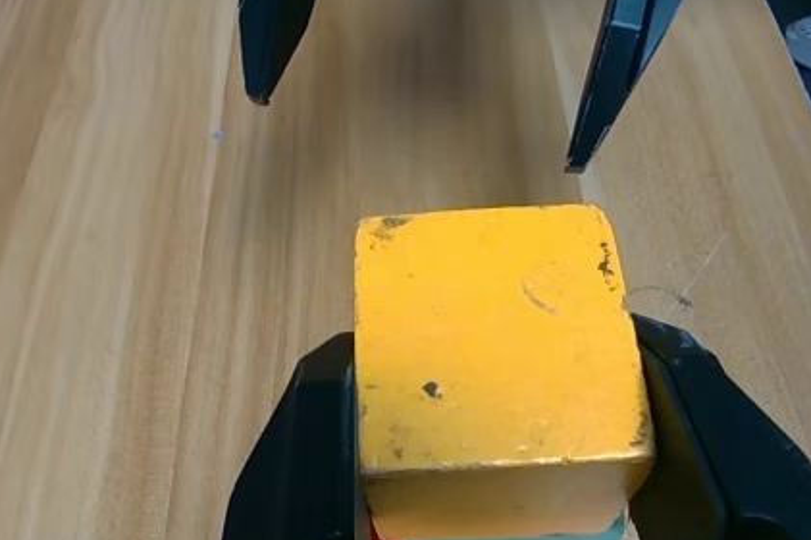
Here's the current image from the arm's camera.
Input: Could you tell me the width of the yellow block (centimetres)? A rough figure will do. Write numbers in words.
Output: four centimetres
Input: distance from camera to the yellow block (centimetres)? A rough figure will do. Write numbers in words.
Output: eleven centimetres
